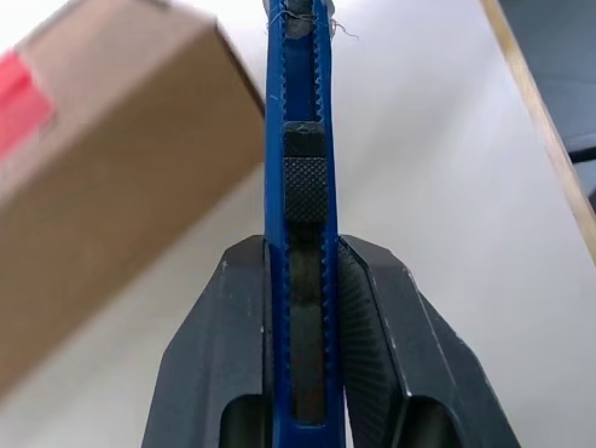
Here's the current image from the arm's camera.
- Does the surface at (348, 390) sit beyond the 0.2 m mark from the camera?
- No.
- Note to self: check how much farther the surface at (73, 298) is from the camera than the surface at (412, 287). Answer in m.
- 0.096 m.
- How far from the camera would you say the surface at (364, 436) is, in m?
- 0.070 m.
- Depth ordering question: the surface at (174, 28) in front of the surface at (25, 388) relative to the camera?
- Yes.
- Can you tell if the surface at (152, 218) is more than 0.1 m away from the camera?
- Yes.
